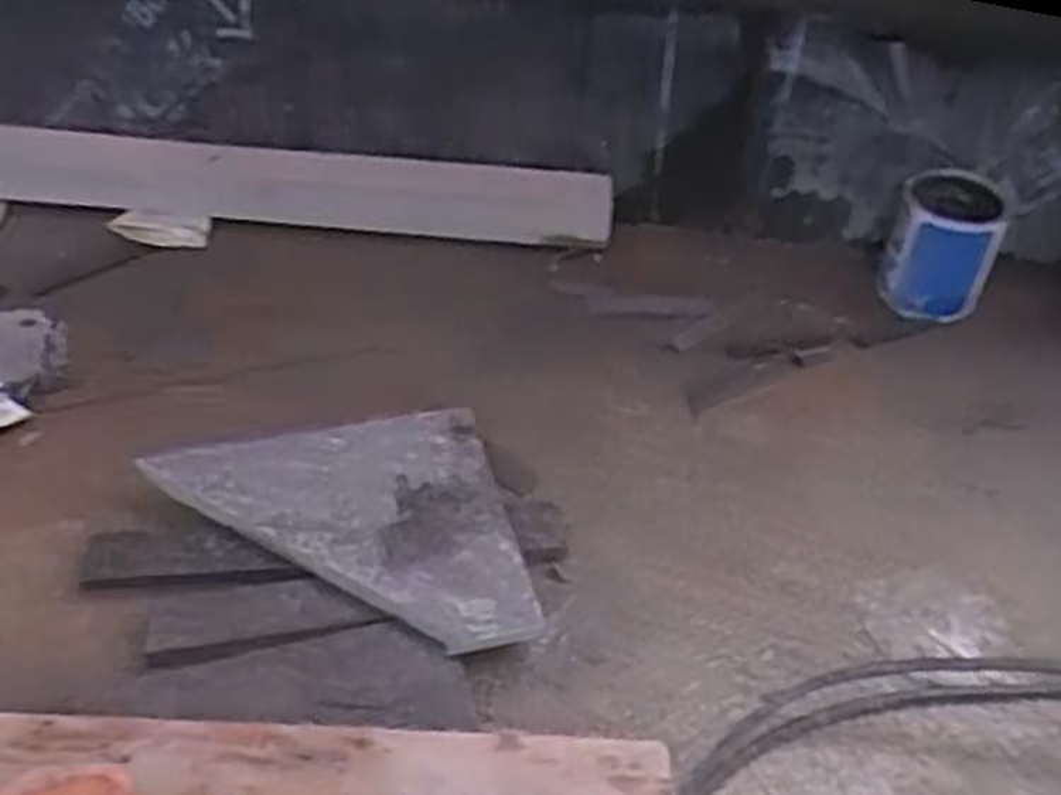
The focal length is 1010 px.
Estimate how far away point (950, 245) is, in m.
0.996
